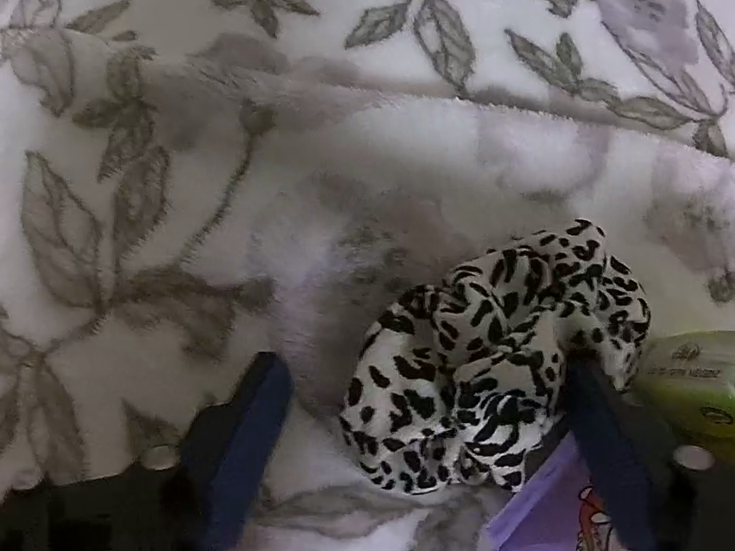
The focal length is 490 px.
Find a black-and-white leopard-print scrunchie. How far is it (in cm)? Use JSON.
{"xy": [489, 365], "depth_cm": 10.1}
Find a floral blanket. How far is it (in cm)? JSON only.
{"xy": [263, 3], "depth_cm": 15.0}
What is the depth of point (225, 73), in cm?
12.6
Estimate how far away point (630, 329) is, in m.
0.118
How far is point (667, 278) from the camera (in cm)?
15.7
